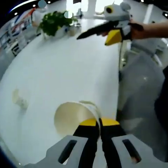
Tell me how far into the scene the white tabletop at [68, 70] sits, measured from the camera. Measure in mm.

359 mm

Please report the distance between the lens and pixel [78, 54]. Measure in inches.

16.6 in

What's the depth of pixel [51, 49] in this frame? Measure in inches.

19.6 in

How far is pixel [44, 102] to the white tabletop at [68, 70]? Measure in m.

0.188 m

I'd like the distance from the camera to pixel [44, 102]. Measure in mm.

280 mm

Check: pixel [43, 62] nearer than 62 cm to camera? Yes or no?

yes

